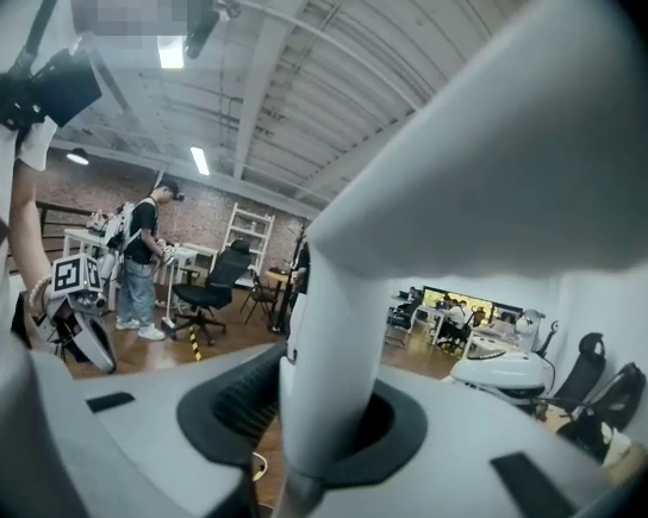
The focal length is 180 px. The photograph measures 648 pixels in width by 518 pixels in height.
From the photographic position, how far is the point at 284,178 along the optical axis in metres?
4.140

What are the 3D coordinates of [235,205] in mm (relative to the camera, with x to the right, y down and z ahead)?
(-2124, -1299, 3919)

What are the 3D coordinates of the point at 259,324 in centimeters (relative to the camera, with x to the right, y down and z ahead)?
(-98.1, 101.4, 256.1)

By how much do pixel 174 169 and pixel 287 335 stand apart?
477.1cm

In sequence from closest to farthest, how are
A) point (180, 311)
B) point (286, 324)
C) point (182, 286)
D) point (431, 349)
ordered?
1. point (182, 286)
2. point (180, 311)
3. point (286, 324)
4. point (431, 349)

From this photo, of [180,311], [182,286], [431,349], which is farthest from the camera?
[431,349]

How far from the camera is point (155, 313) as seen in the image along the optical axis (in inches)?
63.60

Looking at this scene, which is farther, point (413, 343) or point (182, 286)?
point (413, 343)

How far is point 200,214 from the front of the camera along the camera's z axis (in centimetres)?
387.0

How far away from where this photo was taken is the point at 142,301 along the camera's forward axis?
1.169m

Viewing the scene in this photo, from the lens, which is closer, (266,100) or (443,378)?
(266,100)

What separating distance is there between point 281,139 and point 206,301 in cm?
275.9

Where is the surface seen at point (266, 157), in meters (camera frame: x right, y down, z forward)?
(-1.178, -2.127, 3.335)

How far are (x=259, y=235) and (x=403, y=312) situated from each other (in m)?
3.724

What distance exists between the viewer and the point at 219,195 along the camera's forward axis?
13.390ft

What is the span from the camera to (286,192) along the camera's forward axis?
186.08 inches

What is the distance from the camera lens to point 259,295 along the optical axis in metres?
2.505

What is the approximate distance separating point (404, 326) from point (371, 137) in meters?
3.259

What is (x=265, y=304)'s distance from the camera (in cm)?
323.9

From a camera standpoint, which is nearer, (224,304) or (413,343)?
(224,304)

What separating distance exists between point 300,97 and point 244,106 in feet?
2.286

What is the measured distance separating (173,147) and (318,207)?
4171 millimetres

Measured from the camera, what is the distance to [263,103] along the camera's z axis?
1.853 metres
